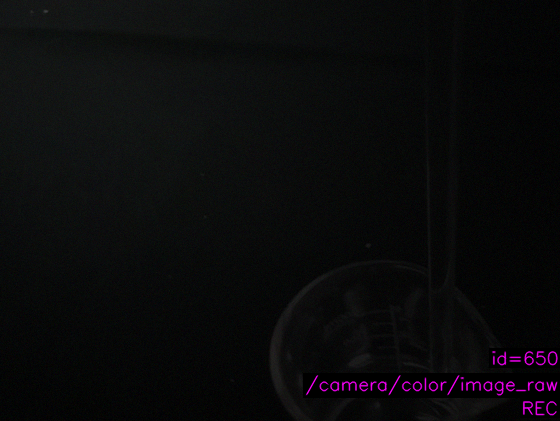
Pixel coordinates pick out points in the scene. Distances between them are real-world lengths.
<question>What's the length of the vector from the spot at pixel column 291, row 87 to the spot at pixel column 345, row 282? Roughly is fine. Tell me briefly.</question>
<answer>Straight line: 9 in.</answer>
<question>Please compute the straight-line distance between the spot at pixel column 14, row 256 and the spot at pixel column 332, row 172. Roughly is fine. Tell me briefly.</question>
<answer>roughly 7 in</answer>
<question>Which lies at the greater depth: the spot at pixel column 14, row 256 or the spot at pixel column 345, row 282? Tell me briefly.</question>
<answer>The spot at pixel column 14, row 256 is further.</answer>
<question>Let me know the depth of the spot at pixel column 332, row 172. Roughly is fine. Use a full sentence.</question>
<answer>The camera is 17 in from the spot at pixel column 332, row 172.</answer>
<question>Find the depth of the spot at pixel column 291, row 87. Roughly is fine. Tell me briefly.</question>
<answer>19 in, roughly.</answer>
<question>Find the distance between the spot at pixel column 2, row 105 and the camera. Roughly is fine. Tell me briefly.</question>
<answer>Its depth is about 20 in.</answer>
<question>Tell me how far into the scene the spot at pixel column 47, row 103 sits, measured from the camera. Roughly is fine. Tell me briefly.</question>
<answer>Estimated at 20 in.</answer>
